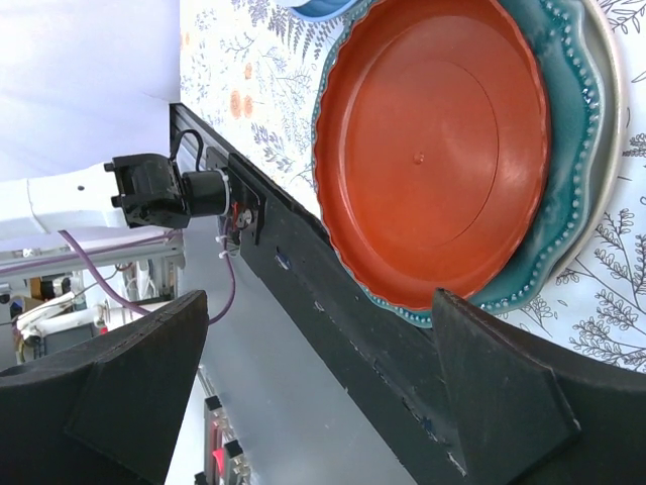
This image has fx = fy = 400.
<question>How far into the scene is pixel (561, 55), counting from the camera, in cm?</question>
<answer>Its depth is about 15.3 cm.</answer>
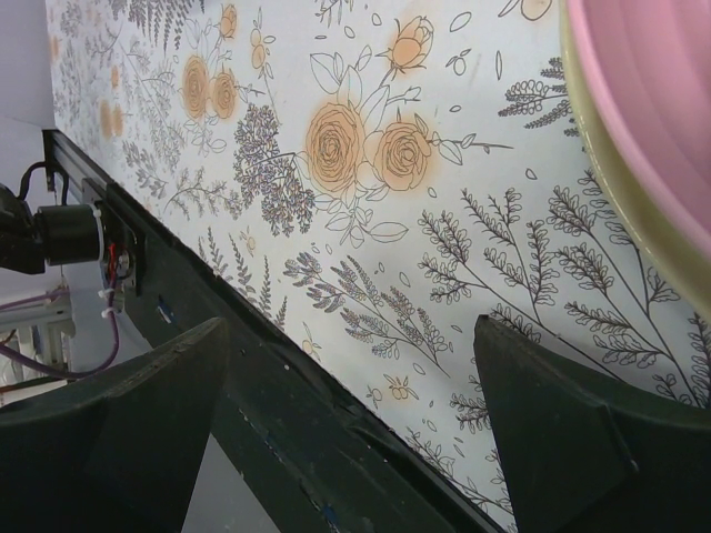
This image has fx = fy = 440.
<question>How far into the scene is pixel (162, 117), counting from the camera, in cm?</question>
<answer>Its depth is about 33.2 cm.</answer>
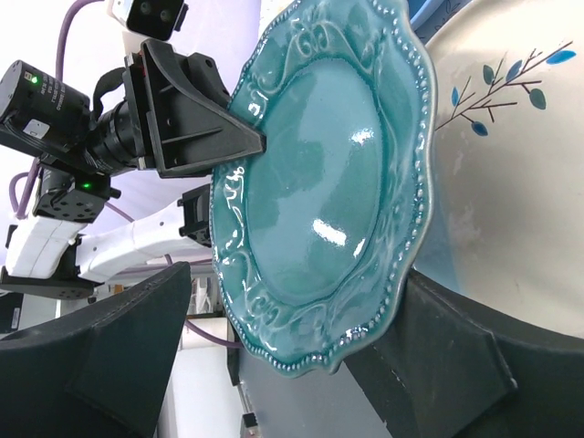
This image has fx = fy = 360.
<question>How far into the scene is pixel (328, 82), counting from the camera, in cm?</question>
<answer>Its depth is about 19.1 cm.</answer>
